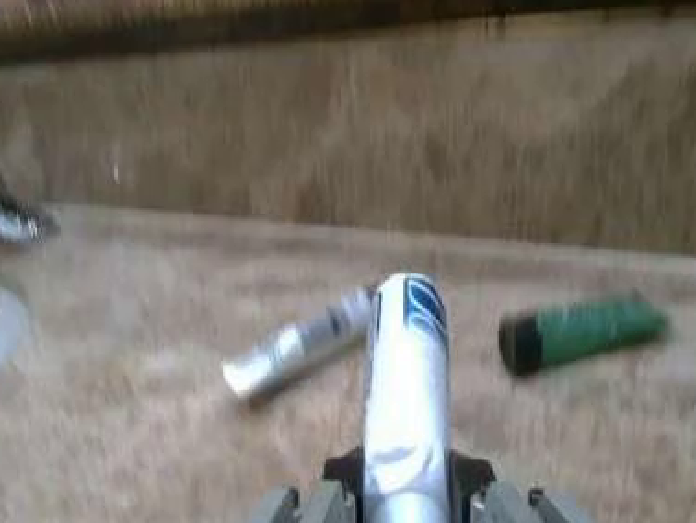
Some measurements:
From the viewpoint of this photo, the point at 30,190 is 76.2 cm away.
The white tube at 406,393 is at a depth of 22.9 cm.
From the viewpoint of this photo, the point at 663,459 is 27.5 cm away.
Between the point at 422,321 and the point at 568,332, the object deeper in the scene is the point at 568,332.
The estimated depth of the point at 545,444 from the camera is 29.7 cm.
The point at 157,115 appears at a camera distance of 62.4 cm.
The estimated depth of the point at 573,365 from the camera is 34.4 cm.
